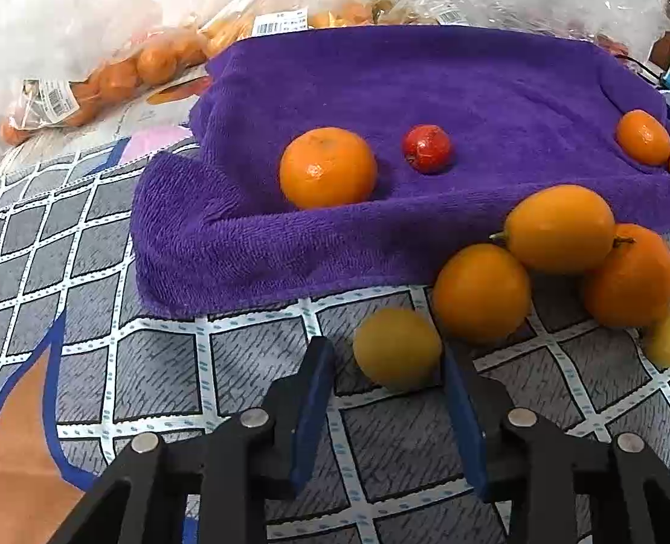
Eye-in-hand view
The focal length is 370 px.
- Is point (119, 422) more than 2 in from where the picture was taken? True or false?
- True.
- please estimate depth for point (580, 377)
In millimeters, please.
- Roughly 111 mm from the viewpoint.
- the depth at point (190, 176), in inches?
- Estimated at 4.9 in.
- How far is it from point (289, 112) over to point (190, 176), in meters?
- 0.109 m
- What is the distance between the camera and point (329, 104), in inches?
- 8.7 in, roughly.
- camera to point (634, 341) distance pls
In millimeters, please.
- That's 116 mm.
